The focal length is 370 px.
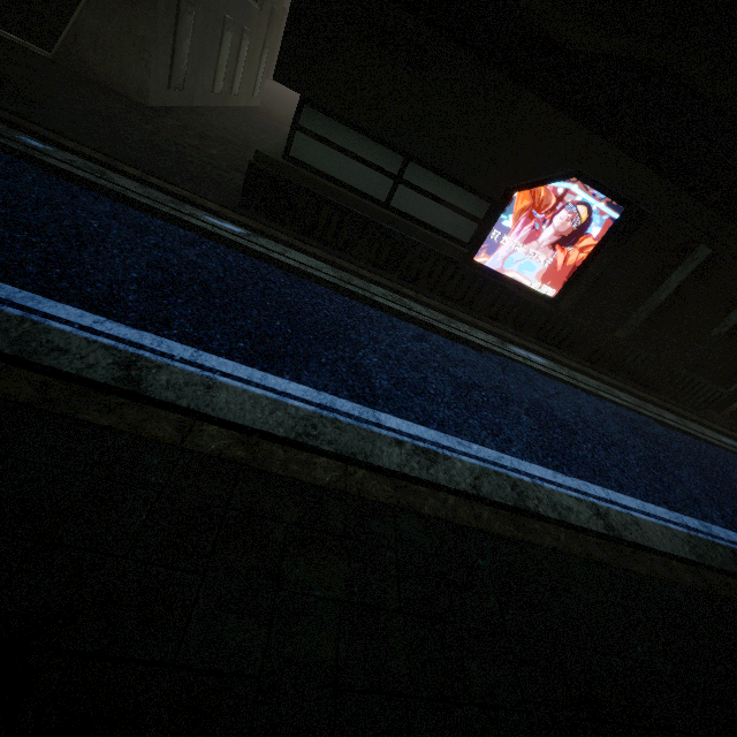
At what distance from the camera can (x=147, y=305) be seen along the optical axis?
142 inches

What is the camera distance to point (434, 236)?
696cm

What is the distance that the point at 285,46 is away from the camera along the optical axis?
17.6 feet

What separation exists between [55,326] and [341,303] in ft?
11.1

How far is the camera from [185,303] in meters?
3.90

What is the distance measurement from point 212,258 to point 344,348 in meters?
2.17

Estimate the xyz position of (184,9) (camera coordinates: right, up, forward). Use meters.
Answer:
(-4.64, 9.07, 9.31)

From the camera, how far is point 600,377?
27.0 ft

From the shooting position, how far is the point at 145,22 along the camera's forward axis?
27.7 feet

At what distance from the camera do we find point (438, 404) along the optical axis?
14.8ft

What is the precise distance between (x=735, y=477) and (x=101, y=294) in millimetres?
10564

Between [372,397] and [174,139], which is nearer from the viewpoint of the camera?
[372,397]

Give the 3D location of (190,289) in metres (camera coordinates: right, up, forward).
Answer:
(-1.99, 0.88, 4.12)

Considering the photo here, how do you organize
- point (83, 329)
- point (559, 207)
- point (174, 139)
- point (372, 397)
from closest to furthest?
point (83, 329)
point (372, 397)
point (559, 207)
point (174, 139)

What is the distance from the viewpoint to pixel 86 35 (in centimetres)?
857

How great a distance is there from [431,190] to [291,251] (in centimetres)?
284

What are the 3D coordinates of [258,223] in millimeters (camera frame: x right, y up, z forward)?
(-1932, 2538, 6473)

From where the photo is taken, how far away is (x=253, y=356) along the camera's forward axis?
3715mm

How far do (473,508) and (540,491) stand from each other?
45.0 inches

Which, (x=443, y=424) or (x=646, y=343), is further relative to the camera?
(x=646, y=343)

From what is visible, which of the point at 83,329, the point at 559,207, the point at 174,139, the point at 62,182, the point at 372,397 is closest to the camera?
the point at 83,329

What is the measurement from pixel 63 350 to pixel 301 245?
4392 millimetres

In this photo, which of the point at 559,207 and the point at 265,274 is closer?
the point at 265,274
